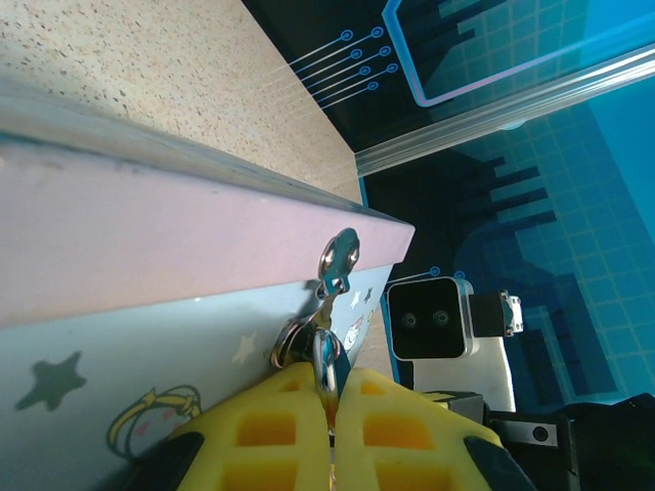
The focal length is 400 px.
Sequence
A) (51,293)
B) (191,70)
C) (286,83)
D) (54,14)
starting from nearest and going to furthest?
(51,293), (54,14), (191,70), (286,83)

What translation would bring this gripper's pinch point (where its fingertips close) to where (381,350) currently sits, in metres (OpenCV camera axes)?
(0.079, 0.123, 0.503)

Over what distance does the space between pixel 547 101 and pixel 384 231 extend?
28.33 inches

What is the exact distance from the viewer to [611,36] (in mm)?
610

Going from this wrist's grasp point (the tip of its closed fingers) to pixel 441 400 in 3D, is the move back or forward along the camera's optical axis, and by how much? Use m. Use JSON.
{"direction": "forward", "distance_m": 0.051}

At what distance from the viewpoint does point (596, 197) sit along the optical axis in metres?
0.632

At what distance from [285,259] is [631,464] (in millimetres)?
222

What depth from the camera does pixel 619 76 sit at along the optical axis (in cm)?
64.6

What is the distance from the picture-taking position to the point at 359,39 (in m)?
0.566

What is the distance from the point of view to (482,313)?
20.4cm

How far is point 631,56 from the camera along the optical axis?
0.634 m

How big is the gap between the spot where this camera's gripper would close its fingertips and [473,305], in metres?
0.136

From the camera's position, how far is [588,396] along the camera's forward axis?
1.839 ft

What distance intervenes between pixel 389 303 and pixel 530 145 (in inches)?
24.17

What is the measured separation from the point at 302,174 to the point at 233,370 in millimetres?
433

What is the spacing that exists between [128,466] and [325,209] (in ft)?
0.179

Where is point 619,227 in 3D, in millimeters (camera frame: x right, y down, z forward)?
(449, -27, 605)

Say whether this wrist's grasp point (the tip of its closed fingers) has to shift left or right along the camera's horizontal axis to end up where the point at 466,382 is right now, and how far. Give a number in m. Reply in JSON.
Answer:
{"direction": "right", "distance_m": 0.071}

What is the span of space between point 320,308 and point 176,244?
0.166ft

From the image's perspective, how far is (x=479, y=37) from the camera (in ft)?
1.931

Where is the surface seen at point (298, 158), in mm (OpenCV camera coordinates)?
(-36, -108, 497)

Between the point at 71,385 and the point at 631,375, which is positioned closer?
the point at 71,385

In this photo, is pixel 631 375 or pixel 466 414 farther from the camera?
pixel 631 375

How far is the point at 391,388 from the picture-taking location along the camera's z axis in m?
0.079

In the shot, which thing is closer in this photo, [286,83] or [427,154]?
[286,83]

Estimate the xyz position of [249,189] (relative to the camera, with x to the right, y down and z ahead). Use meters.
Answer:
(-0.012, -0.008, 0.059)

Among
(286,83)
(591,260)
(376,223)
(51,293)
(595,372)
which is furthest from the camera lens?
(591,260)
